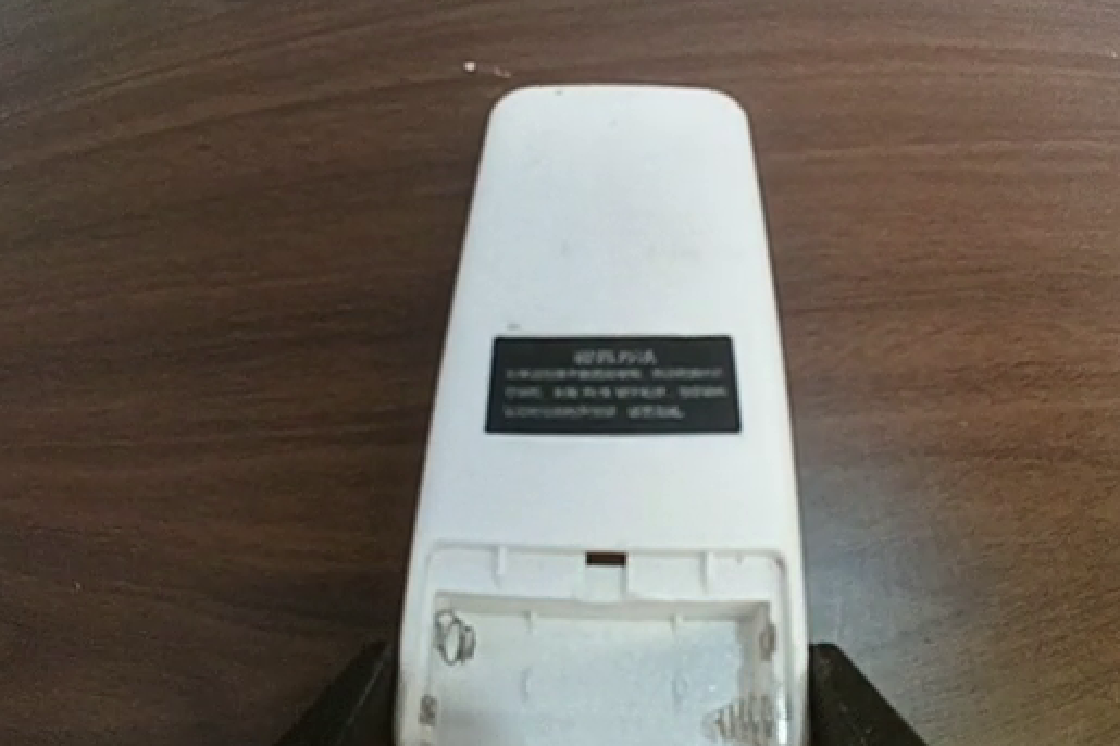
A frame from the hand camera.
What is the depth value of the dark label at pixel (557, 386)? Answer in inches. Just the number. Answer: 4.2
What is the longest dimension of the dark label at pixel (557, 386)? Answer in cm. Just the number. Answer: 3.6
